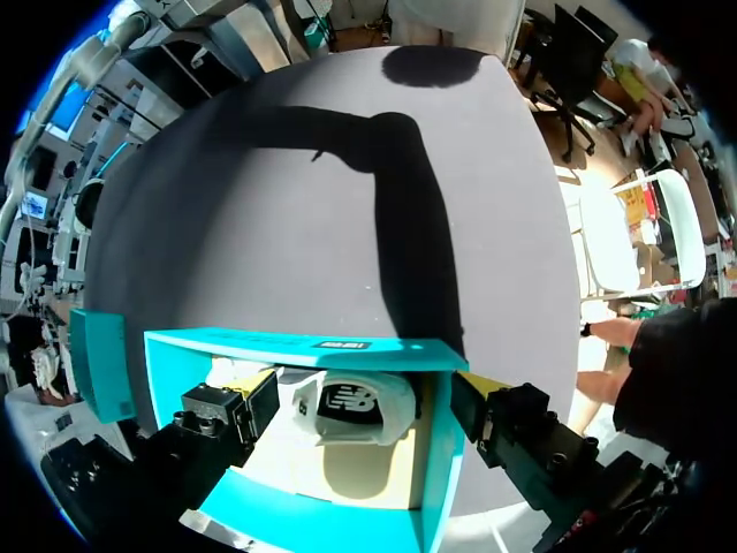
Find the real distance, not the image one, between point column 209, row 312 and point column 247, row 97. Use cm. Use a full sentence.
Answer:
Point column 247, row 97 lies at a distance from point column 209, row 312 of about 51.6 cm.
how far apart point column 281, row 431 and point column 258, row 319
Use cm. Use a full sentence.
Answer:
The real-world distance between point column 281, row 431 and point column 258, row 319 is approximately 17.7 cm.
What's the distance from my viewpoint to point column 258, row 319, in cm? Use a full sentence.
Answer:
The depth at point column 258, row 319 is 33.9 cm.
What's the difference between how far point column 247, row 97 is and how far point column 209, row 312 is from the camera, in cm? Use a full sentence.
Answer:
Seen from the camera, point column 247, row 97 lies further off than point column 209, row 312 by about 6.2 cm.
How far would I have to move to get from point column 568, row 196 to point column 319, row 169 in a straight line, in cm? Use a full sentence.
Answer:
The 3D distance between point column 568, row 196 and point column 319, row 169 comes to 135.5 cm.
